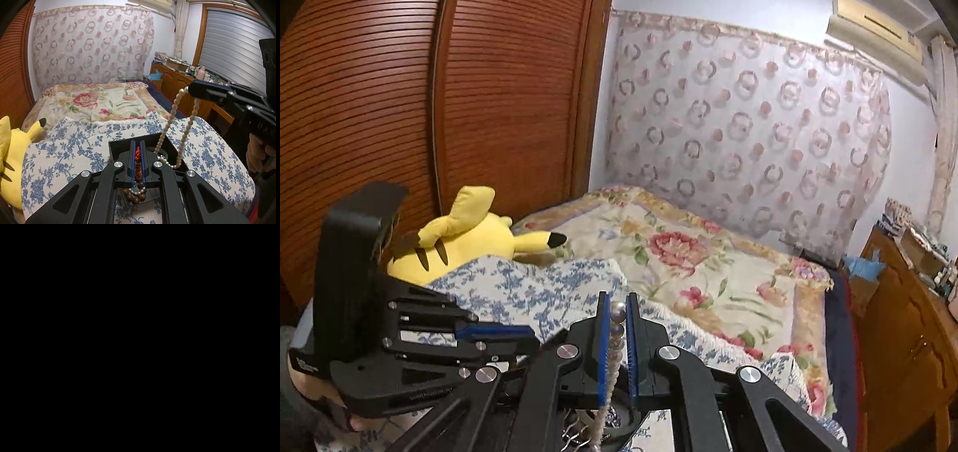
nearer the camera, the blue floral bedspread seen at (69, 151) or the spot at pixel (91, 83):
the blue floral bedspread seen at (69, 151)
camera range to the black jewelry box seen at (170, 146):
221 mm
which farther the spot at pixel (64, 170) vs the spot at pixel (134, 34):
the spot at pixel (134, 34)
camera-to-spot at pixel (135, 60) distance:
1857 mm
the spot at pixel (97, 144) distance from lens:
252 mm
